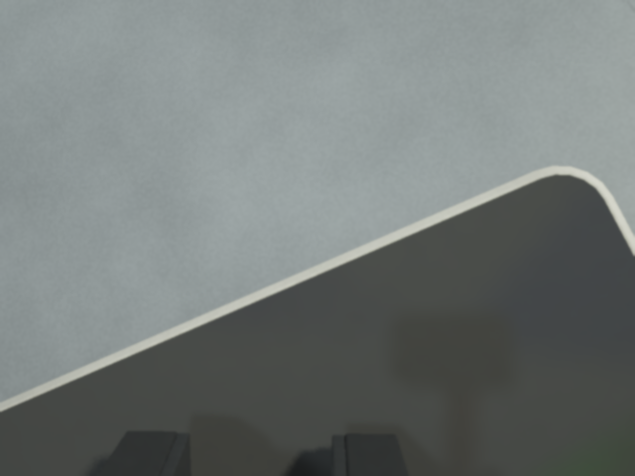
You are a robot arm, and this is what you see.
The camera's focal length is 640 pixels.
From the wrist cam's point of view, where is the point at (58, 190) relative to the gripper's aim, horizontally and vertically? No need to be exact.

Approximately 51 millimetres to the left and 43 millimetres up.

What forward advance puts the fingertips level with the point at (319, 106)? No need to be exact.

Roughly 41 millimetres.

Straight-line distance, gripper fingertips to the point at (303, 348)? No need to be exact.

My estimate: 23 millimetres.

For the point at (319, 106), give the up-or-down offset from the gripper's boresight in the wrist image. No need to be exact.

Should be 62 millimetres up.

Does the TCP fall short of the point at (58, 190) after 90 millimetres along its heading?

no

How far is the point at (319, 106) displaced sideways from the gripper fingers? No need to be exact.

Probably 10 millimetres to the right.

